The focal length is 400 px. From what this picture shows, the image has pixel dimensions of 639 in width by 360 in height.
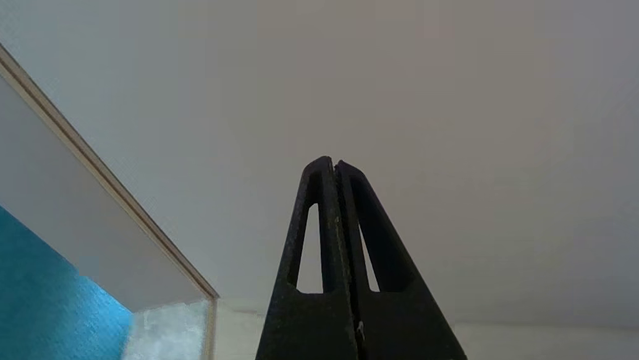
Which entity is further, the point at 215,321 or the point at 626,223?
the point at 215,321

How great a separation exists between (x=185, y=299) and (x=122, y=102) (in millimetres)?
665

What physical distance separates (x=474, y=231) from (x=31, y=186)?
0.77 metres

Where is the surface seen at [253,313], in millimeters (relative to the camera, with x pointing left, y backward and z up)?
(164, -975, -330)

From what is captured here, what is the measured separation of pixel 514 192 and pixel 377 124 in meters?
0.21

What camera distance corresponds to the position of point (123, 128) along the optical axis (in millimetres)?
551

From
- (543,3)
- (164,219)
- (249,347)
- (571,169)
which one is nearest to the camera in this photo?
(543,3)

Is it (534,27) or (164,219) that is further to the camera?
(164,219)

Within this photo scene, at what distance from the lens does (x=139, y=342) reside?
1.04m

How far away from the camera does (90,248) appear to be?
871 millimetres

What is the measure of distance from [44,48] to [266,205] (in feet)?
1.18

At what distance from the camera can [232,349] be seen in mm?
938

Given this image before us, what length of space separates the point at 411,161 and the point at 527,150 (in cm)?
13.3

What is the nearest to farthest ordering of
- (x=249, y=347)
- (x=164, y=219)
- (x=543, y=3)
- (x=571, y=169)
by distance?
(x=543, y=3) → (x=571, y=169) → (x=164, y=219) → (x=249, y=347)

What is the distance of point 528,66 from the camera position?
16.23 inches

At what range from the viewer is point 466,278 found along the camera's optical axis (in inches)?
27.98

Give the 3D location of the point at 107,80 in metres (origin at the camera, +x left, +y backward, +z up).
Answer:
(0.266, -0.490, 0.124)

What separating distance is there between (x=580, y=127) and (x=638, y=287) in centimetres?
38.1

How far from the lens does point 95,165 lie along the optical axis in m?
0.64

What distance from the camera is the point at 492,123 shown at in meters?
0.47

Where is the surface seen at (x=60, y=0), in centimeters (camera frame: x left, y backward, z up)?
(27.6, -41.5, 19.0)

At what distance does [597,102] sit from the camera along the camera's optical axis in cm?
43.3

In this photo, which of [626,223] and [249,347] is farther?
[249,347]
